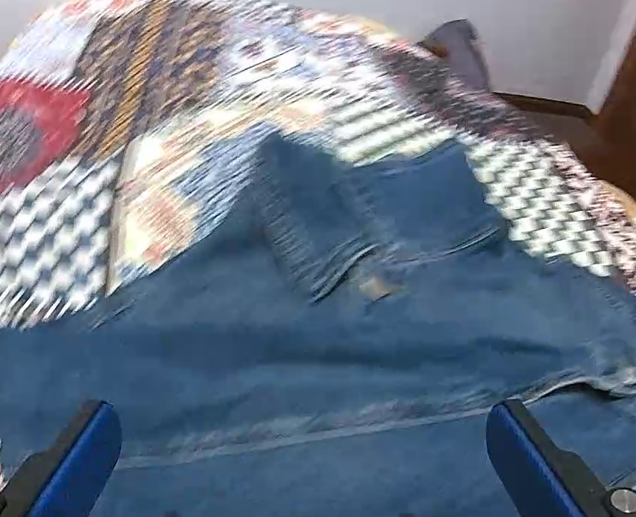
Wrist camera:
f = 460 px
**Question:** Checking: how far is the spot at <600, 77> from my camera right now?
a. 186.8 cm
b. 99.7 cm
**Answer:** a

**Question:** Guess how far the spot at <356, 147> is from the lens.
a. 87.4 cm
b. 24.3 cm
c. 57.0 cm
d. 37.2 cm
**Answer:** d

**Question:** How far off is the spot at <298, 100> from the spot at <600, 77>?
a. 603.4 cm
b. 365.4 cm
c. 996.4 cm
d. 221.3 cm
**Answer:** d

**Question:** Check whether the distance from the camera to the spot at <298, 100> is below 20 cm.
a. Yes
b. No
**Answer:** b

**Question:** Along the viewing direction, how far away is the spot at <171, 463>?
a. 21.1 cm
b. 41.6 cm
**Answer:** a

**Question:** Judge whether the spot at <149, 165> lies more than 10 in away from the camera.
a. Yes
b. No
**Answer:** a

